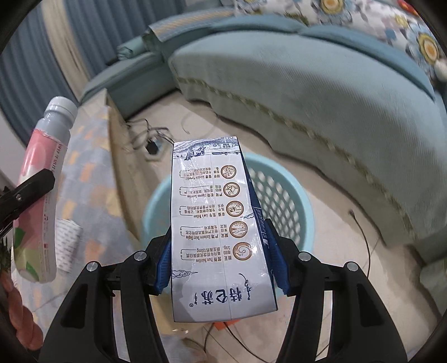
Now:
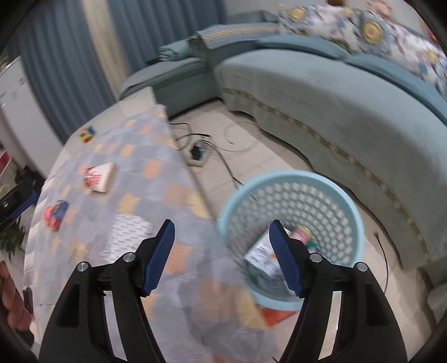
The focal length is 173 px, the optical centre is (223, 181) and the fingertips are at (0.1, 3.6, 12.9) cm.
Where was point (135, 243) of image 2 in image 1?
[69, 245]
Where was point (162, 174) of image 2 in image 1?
[91, 177]
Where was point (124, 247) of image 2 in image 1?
[61, 249]
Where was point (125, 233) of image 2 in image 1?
[62, 237]
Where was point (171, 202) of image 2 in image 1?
[95, 204]
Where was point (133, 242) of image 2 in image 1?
[67, 244]
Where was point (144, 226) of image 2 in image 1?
[74, 229]
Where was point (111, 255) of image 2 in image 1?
[53, 258]
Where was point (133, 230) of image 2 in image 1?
[66, 233]
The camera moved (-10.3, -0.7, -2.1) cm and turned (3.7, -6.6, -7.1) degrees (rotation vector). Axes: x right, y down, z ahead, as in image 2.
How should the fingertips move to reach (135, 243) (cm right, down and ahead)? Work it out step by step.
Match in image 1: (69, 245)
Lens distortion: too large to triangulate
Depth by eye ≈ 21.5 cm
Right of the camera ≈ -12.7 cm
Down from the camera ≈ 9.0 cm
From the fingertips = (right, down, depth) - fingertips = (-12.7, 9.0, 21.5) - (0.1, 3.6, 12.9) = (-12.8, 5.4, 8.6) cm
Is that point where the fingertips would close? no
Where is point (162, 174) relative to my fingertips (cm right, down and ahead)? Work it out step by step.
Match in image 1: (91, 177)
Lens distortion: too large to triangulate
Depth by eye ≈ 31.2 cm
Right of the camera ≈ -11.7 cm
Down from the camera ≈ -1.3 cm
From the fingertips = (right, down, depth) - fingertips = (-11.7, -1.3, 31.2) - (0.1, 3.6, 12.9) = (-11.8, -4.9, 18.3) cm
Is that point where the fingertips would close? no
